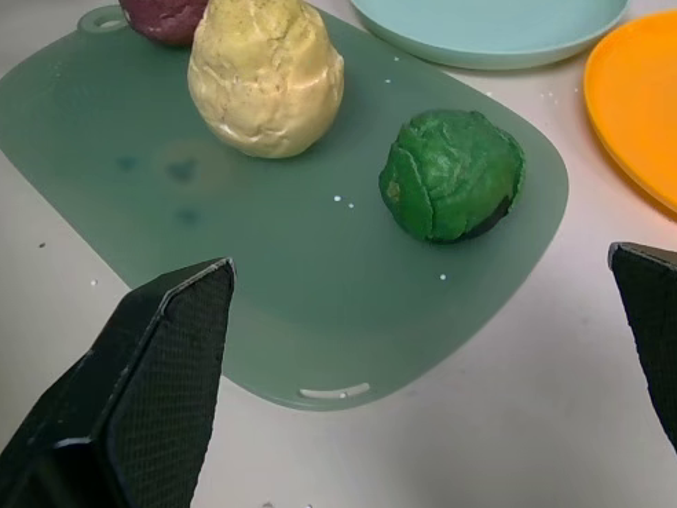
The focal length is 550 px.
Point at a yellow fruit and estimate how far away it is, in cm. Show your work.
Location: (264, 70)
Opposite edges: (208, 3), (320, 137)
Apparent span = √((320 − 208)² + (137 − 3)²) = 175 px
Real span ≈ 7.5 cm
Depth = focal length × real span / apparent span = 550 × 7.5 / 175 = 23.6 cm
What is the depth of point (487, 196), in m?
0.217
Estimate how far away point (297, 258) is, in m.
0.242
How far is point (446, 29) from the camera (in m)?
0.350
